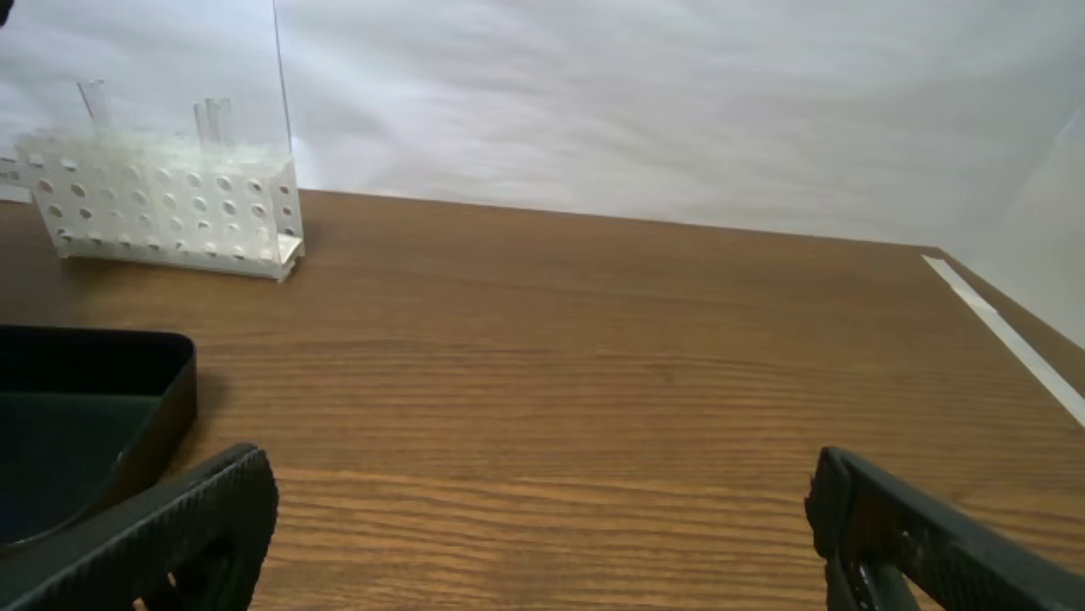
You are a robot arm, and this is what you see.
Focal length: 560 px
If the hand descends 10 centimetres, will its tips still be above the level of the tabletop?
Yes
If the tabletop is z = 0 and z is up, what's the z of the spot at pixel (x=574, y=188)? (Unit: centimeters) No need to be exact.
About 3 centimetres
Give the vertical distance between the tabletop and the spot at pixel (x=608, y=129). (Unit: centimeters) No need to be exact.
About 10 centimetres
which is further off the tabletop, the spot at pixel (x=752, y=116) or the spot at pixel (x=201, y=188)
The spot at pixel (x=752, y=116)
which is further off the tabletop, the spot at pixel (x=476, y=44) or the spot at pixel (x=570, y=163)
The spot at pixel (x=476, y=44)
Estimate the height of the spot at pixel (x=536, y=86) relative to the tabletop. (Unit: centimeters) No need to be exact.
About 13 centimetres
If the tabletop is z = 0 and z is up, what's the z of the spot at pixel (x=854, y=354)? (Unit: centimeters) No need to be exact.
About 0 centimetres
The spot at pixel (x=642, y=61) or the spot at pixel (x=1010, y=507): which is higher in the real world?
The spot at pixel (x=642, y=61)
